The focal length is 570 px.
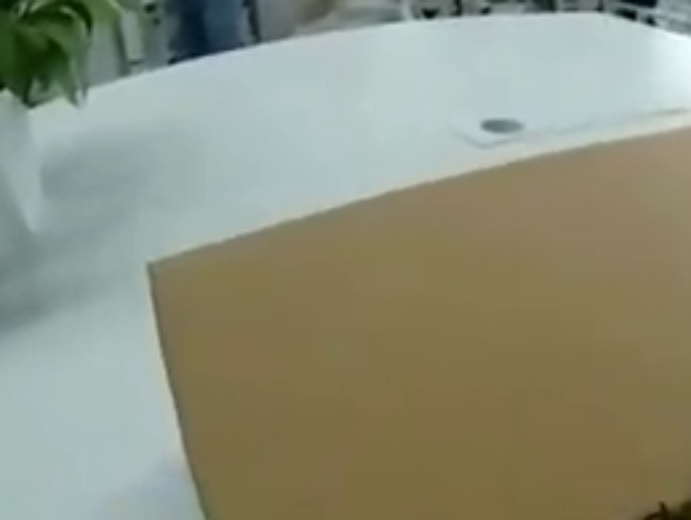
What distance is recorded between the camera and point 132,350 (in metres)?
0.296

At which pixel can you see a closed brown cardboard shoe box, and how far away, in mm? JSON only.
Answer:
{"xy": [534, 372], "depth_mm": 120}

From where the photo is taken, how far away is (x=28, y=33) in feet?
0.954

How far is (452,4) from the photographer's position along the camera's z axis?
12.701ft

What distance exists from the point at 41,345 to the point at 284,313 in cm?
23.8

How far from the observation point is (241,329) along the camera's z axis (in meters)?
0.146

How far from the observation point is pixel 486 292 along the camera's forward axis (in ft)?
0.478

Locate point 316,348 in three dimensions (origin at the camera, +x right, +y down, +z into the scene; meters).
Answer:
(-0.007, 0.021, 0.136)

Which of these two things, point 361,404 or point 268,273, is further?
point 268,273

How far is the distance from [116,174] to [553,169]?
1.426ft

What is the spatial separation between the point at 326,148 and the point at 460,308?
0.375 m

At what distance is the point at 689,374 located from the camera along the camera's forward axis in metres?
0.112

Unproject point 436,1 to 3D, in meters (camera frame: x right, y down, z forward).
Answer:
(0.611, -1.966, 3.931)

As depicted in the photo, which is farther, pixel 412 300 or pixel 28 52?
pixel 28 52

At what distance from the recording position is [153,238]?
0.397 m

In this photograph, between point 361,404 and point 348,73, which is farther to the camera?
point 348,73

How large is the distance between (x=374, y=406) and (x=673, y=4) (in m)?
2.945

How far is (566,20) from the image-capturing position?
3.304ft
